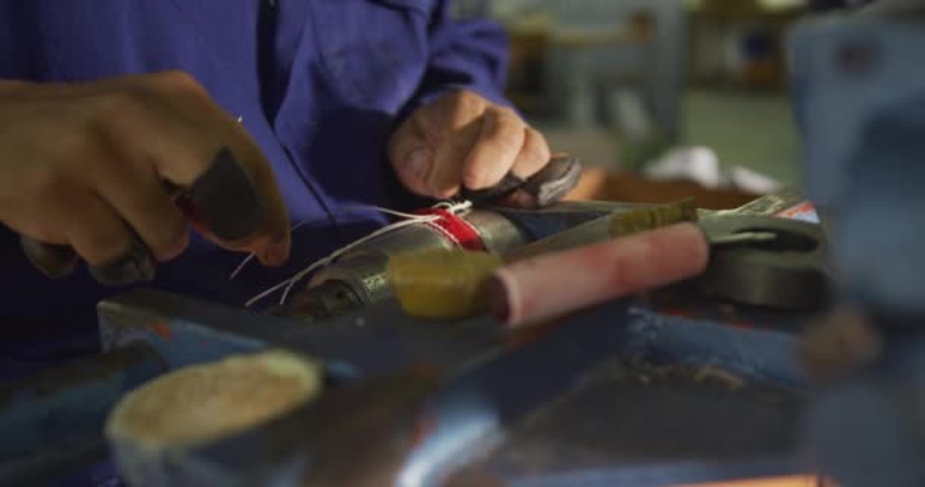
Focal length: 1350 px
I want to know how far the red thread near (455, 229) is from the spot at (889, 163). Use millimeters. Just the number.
303

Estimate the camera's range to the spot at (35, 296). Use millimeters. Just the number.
736

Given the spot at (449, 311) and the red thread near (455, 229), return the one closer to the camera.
spot at (449, 311)

